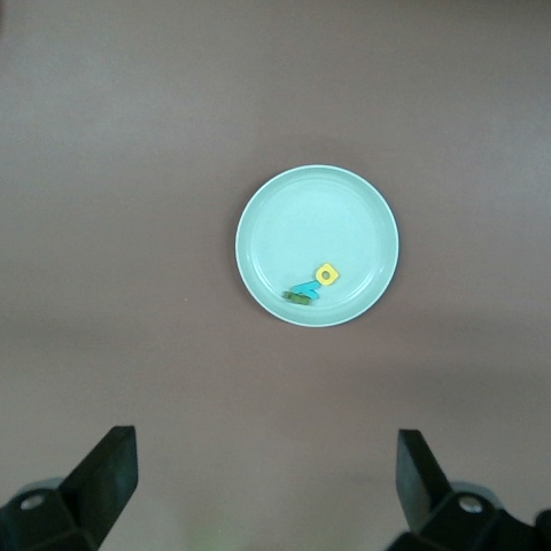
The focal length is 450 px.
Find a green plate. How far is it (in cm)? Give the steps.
Pixel: (317, 218)
Edge pixels: (234, 246), (398, 246)
Span in the image = 398 - 234 = 164 px
Real span ≈ 20.0 cm
Distance from the camera = focal length * real span / span in the image = 450 * 20.0 / 164 = 54.9 cm
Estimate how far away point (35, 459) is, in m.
0.616
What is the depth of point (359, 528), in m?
0.642
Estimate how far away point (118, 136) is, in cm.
53.6
